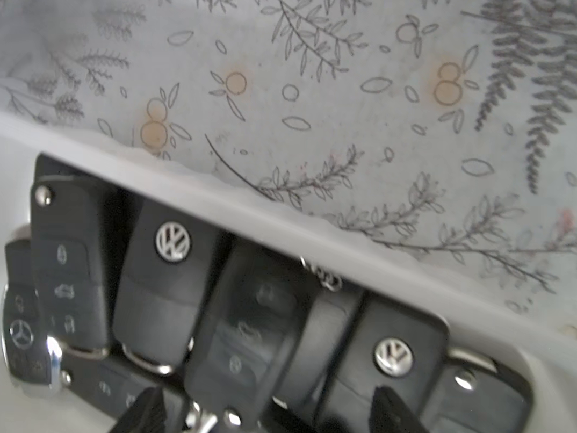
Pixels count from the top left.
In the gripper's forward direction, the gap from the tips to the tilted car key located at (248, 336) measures 2.7cm.
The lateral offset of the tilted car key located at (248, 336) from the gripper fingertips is 0.7cm left.
